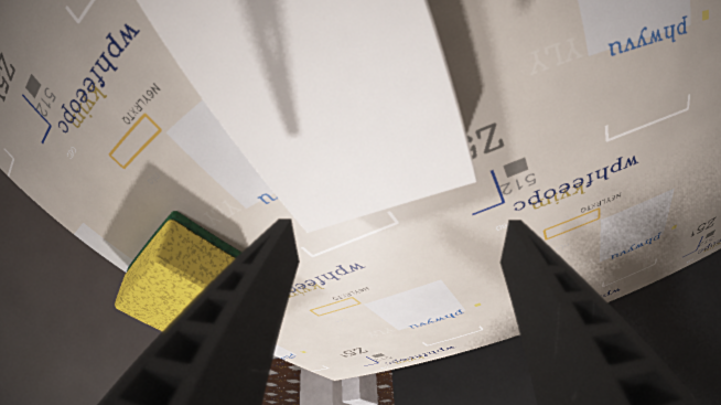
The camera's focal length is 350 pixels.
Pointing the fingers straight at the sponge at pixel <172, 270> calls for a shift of 11.7 centimetres to the left and 3.5 centimetres down.
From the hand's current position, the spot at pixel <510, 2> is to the right.
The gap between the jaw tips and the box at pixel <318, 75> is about 5.8 centimetres.
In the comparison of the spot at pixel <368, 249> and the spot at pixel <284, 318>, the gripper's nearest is the spot at pixel <368, 249>.
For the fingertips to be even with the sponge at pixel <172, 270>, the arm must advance 2.3 centimetres.
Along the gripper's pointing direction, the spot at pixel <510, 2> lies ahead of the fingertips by 3.9 centimetres.
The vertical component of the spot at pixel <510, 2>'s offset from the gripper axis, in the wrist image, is 7.6 centimetres up.
